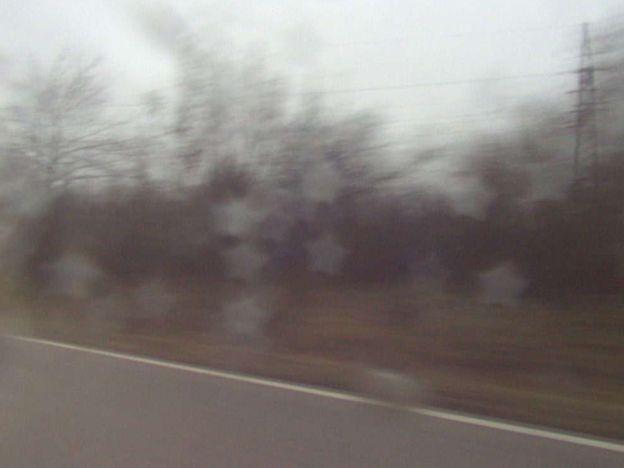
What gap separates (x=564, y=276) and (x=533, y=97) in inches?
111

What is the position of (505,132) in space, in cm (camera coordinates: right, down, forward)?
(316, -161, 1052)

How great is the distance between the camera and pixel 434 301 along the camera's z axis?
9.83 m

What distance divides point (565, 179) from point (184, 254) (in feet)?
28.2

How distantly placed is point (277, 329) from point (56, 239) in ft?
34.1

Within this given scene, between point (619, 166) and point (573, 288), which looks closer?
point (573, 288)

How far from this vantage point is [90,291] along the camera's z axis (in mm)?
15719

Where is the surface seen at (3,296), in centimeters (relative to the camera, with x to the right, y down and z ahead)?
(-896, 176, 1798)

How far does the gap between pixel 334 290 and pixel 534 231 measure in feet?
11.5

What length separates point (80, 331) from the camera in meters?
12.2

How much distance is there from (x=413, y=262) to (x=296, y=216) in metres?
3.13

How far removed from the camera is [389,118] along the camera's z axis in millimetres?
15900

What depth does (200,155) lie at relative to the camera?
15.1 metres

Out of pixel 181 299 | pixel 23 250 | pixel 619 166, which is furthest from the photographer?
pixel 23 250

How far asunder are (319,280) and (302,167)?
3.08 metres

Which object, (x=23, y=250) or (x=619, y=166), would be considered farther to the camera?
(x=23, y=250)

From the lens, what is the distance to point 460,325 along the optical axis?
926 centimetres

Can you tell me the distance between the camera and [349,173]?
12653mm

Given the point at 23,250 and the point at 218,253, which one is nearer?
the point at 218,253

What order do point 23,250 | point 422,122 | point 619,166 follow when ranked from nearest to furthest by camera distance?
point 619,166
point 422,122
point 23,250

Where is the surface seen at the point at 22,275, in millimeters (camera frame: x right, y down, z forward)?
(-8903, 1235, 19076)

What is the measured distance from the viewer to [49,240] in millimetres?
18770

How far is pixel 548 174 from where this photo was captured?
957cm
